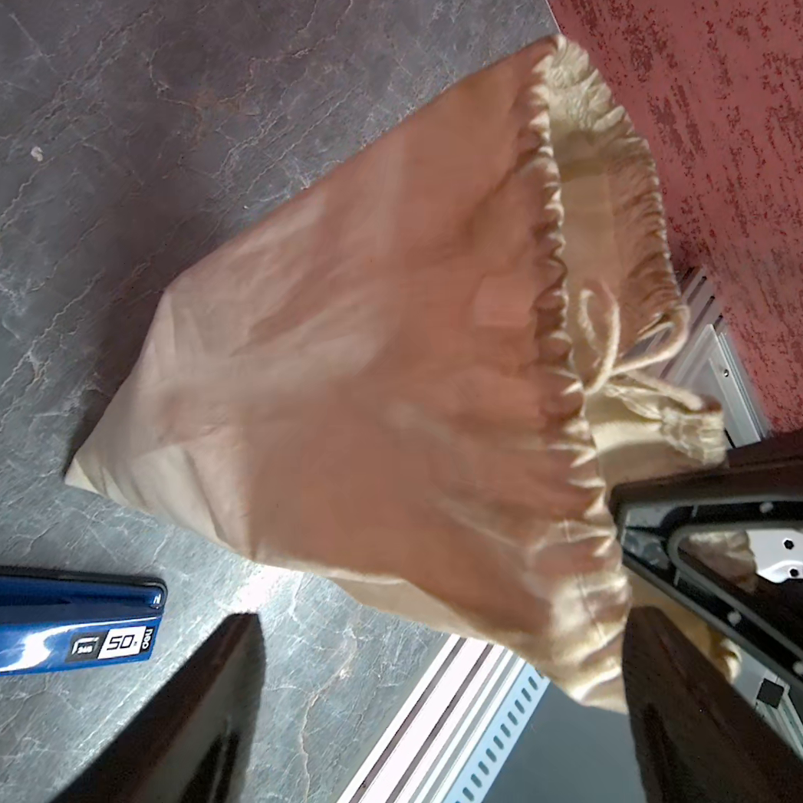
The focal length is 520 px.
hand lined up w/ the drawstring seen at column 603, row 330 to within 2 centimetres? Reply YES or NO.
NO
